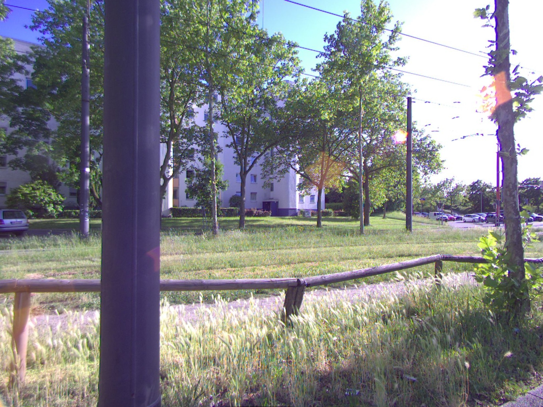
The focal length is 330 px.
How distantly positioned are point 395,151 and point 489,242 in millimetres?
25895

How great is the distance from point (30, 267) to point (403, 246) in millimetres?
10830

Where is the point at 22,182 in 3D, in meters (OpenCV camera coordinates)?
(-26.77, -2.15, 35.25)

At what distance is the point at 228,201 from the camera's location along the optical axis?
165ft

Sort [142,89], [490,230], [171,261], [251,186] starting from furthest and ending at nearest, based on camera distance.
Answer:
1. [251,186]
2. [171,261]
3. [490,230]
4. [142,89]

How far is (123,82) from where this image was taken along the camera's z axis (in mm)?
1788

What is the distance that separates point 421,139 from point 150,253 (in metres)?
29.3

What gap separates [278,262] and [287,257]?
0.69 m

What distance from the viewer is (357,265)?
8143 millimetres

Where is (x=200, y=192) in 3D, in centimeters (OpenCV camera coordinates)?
(-782, -120, 3657)

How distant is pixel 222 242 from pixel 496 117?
366 inches

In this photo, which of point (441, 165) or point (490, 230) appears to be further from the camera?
point (441, 165)

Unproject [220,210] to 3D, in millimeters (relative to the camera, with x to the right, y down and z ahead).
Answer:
(-5764, 729, 37779)

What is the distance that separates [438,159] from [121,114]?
120ft

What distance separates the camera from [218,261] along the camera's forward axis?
327 inches

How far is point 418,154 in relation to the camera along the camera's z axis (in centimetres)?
3111

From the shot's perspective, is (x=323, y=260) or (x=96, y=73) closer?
(x=96, y=73)

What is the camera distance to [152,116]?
2.01 meters

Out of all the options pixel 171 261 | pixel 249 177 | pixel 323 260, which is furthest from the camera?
pixel 249 177

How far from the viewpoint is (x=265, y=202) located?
5440cm

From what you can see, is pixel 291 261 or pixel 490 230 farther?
pixel 291 261

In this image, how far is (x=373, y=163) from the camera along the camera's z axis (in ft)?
118

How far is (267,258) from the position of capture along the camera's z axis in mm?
9029
